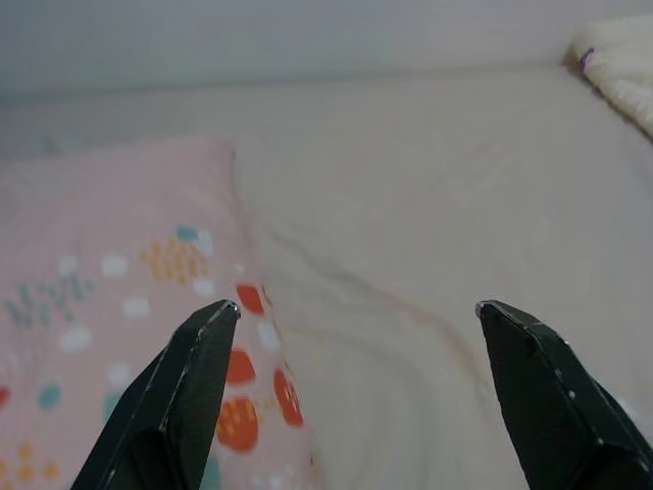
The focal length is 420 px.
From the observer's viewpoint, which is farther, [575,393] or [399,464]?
[399,464]

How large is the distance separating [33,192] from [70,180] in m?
0.035

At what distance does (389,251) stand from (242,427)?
0.308 meters

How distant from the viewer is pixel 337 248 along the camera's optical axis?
52.8 centimetres

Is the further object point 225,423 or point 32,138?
point 32,138

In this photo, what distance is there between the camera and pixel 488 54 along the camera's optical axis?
0.869 metres

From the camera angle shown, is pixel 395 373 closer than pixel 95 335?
No

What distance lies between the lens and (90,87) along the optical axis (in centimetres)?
87.0

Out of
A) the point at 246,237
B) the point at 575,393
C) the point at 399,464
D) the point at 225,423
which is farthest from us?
the point at 246,237

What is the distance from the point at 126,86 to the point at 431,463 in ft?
2.932

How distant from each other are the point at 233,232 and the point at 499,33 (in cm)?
73.2

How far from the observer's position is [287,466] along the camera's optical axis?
10.36 inches

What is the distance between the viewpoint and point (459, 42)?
0.852 m

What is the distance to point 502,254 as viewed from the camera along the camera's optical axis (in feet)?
1.683

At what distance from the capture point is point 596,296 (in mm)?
463

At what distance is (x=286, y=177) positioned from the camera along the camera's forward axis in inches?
25.02

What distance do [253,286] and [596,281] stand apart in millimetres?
388

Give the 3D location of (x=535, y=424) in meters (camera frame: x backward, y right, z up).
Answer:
(-0.083, 0.041, -0.036)

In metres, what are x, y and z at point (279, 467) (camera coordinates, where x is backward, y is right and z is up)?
(-0.259, -0.031, -0.138)

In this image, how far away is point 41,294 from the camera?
30.9 centimetres

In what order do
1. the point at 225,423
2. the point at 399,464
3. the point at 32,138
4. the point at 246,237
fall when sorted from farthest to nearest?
the point at 32,138 > the point at 246,237 > the point at 399,464 > the point at 225,423

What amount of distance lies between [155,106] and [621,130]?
858 millimetres

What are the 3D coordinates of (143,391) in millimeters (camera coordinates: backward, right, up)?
(-75, -33, -26)
